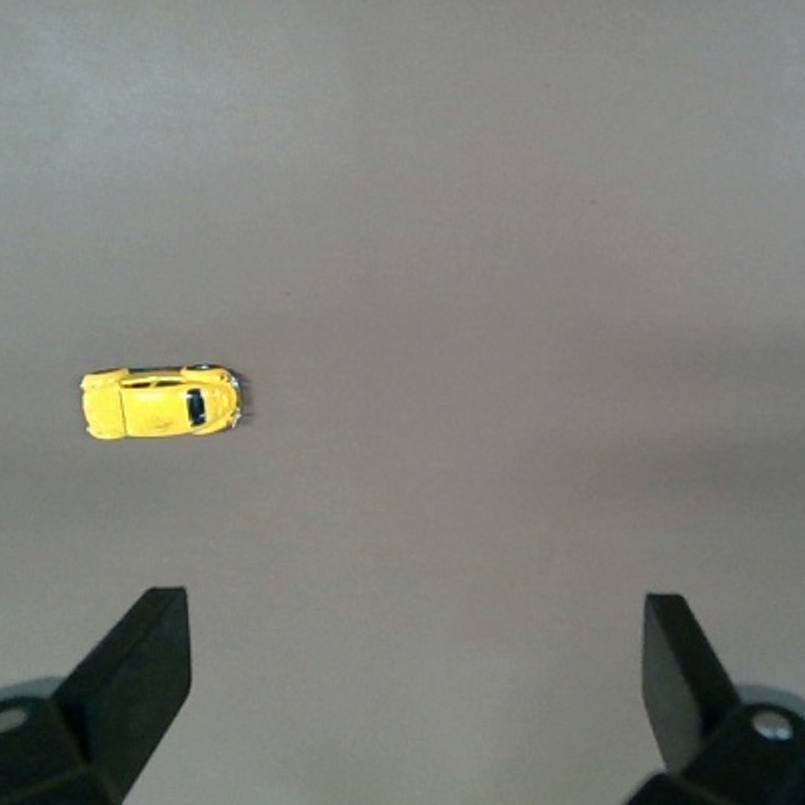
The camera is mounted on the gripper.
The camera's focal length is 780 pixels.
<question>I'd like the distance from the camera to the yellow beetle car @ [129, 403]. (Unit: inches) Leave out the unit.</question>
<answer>20.1</answer>
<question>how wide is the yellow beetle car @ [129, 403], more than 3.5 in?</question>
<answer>nope</answer>
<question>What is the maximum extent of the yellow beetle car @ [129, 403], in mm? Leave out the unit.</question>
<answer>107</answer>
